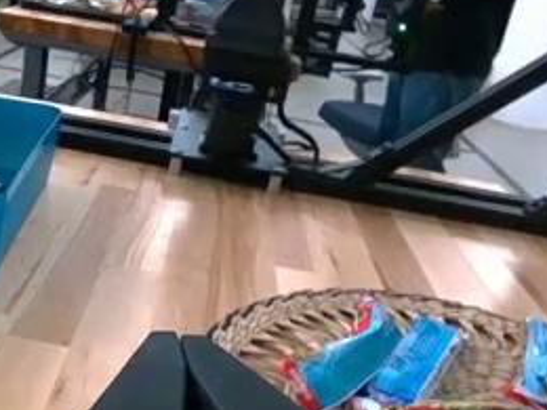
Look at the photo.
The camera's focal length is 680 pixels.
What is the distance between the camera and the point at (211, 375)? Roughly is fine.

About 8 centimeters.

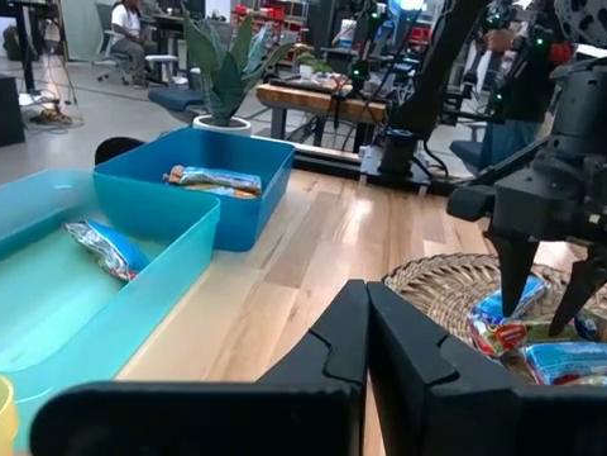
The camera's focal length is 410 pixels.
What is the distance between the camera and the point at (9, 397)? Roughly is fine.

About 21 centimeters.

